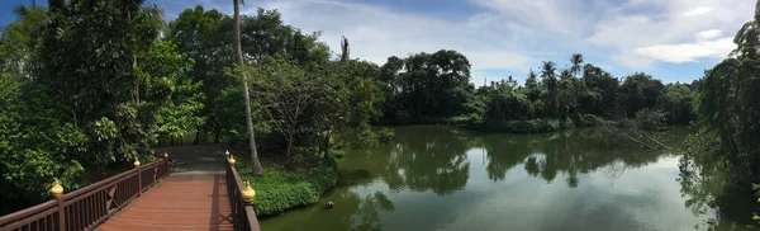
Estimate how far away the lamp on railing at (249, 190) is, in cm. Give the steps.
Edge pixels: (249, 180), (244, 202)
Actual size ≈ 30.5 cm
Size in the image = √((249 − 244)² + (202 − 180)²) = 23 px
Focal length ≈ 400 px
Depth = focal length × actual size / size in the image = 400 × 30.5 / 23 = 530.4 cm
